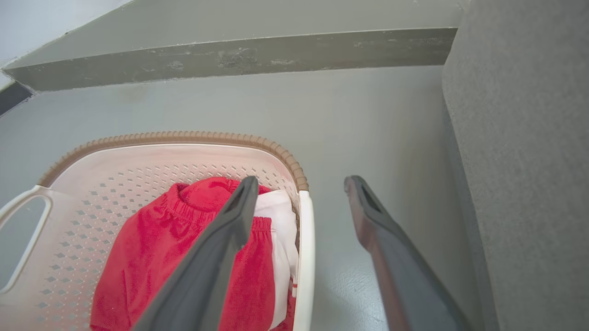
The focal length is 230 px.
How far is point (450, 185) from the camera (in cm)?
30.0
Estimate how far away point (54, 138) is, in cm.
45.9
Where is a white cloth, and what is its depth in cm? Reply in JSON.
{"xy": [273, 203], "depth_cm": 26.3}
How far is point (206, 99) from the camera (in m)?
0.449
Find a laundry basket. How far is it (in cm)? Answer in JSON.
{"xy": [119, 170], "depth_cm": 26.4}
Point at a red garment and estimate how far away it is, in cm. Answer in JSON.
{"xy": [160, 232], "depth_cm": 24.6}
